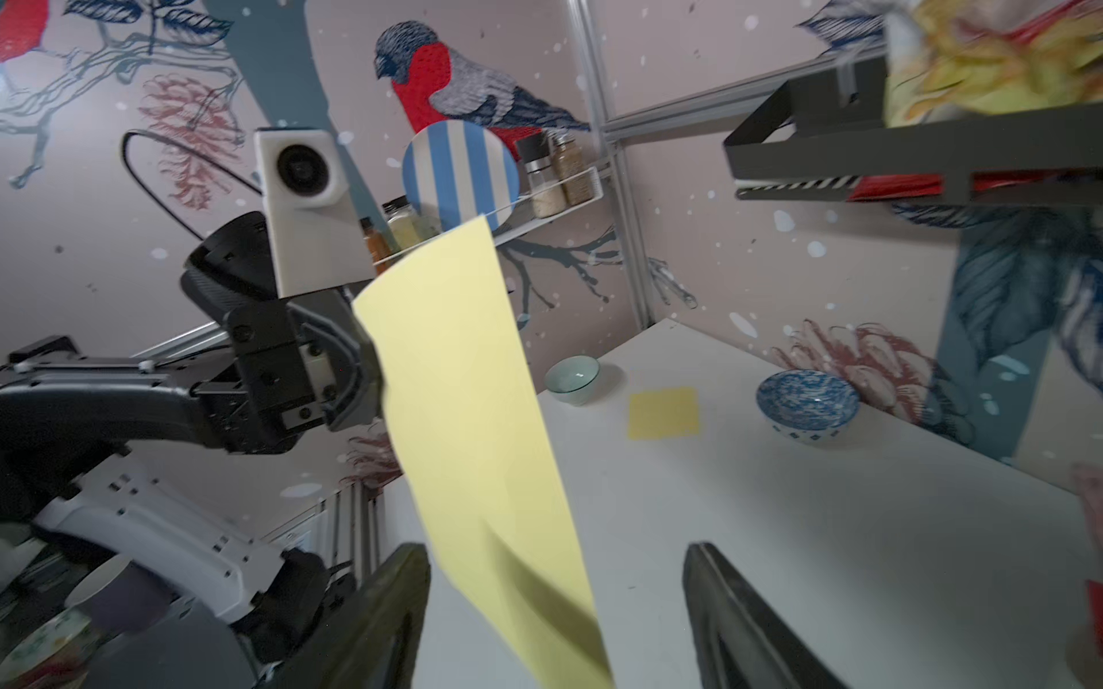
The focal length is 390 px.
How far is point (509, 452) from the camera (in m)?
0.090
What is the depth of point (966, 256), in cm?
42.1
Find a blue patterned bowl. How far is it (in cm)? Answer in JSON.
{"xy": [810, 403], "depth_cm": 56.8}
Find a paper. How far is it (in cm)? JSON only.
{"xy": [664, 414], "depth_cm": 67.0}
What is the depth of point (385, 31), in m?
0.609
